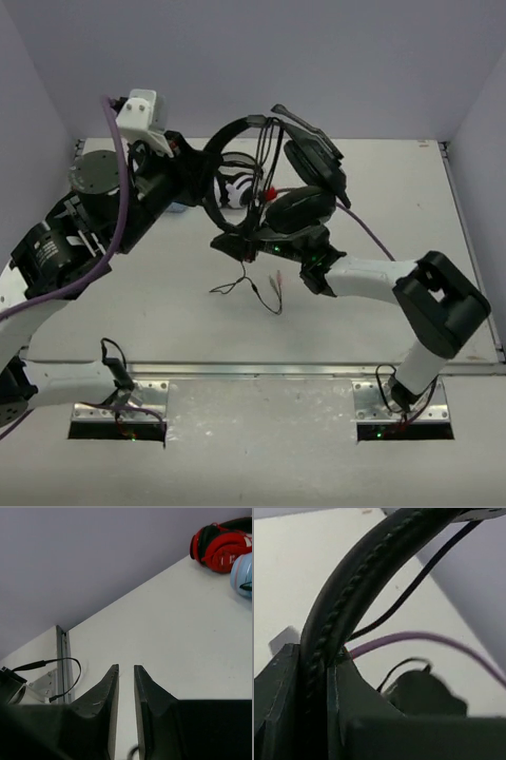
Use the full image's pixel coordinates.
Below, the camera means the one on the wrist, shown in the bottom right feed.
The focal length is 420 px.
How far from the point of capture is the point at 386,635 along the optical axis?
0.816 m

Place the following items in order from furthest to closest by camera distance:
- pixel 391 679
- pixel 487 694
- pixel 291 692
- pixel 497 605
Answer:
pixel 497 605 → pixel 487 694 → pixel 391 679 → pixel 291 692

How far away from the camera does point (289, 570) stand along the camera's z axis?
80.6 centimetres

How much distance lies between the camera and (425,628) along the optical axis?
86.6 centimetres

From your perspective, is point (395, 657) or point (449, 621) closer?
point (395, 657)

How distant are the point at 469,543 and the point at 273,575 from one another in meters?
0.423

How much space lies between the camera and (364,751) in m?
0.035

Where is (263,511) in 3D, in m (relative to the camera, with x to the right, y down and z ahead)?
(-0.244, -0.258, 0.842)

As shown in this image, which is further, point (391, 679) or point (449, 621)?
point (449, 621)

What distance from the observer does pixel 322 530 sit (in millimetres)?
909

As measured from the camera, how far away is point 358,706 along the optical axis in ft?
0.295

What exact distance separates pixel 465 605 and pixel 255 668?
507 mm

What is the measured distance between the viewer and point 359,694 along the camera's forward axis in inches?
3.84

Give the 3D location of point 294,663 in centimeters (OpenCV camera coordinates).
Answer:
(-2.5, 0.9, 12.2)

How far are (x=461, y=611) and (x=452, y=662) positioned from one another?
172 millimetres

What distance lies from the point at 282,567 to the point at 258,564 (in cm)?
4.7

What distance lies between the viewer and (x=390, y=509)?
1.074m
